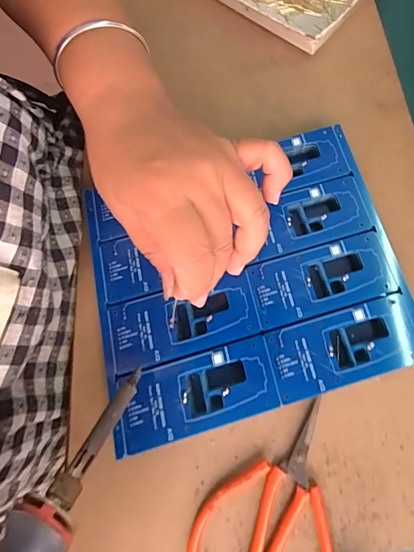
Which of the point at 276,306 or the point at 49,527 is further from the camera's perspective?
the point at 276,306

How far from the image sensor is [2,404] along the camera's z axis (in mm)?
243

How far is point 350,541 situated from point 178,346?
140 millimetres

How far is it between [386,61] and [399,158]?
0.089m

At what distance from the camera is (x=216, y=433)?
265 mm

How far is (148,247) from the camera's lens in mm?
205

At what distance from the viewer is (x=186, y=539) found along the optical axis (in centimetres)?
26.4

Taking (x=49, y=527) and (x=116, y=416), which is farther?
(x=116, y=416)

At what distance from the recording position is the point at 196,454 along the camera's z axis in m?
0.266

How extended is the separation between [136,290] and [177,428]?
81mm

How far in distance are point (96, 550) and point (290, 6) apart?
1.310 ft

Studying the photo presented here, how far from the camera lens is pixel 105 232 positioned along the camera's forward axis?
0.868ft

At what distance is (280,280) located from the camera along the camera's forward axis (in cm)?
24.6

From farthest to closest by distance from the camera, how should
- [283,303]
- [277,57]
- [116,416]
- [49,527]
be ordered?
[277,57] → [283,303] → [116,416] → [49,527]

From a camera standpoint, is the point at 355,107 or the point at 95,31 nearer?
the point at 95,31

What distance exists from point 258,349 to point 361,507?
102mm

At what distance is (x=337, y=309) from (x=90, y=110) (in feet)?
0.620

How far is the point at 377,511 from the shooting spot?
9.82 inches

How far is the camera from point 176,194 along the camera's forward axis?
6.81 inches

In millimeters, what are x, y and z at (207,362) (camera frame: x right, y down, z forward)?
(3, 44, 250)

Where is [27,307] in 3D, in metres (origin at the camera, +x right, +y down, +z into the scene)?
(-0.089, 0.009, 0.216)

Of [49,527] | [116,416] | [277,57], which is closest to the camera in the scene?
[49,527]

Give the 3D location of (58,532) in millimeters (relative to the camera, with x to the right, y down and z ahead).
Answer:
(-54, 90, 189)
